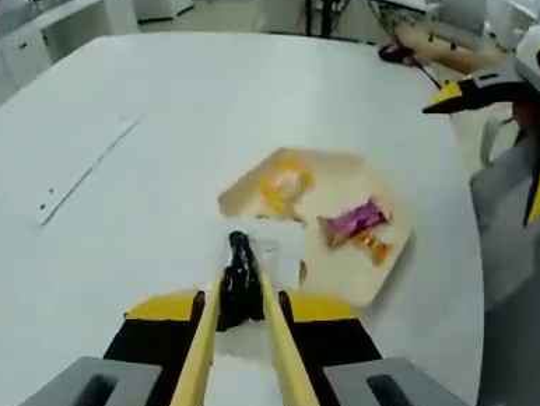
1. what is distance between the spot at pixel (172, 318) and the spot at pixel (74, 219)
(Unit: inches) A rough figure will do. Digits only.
14
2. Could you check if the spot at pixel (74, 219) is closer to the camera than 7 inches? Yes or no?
No.
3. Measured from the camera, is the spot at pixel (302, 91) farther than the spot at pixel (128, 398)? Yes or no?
Yes.
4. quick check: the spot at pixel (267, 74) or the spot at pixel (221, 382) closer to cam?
spot at pixel (221, 382)
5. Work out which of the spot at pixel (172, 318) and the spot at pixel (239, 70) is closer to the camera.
spot at pixel (172, 318)
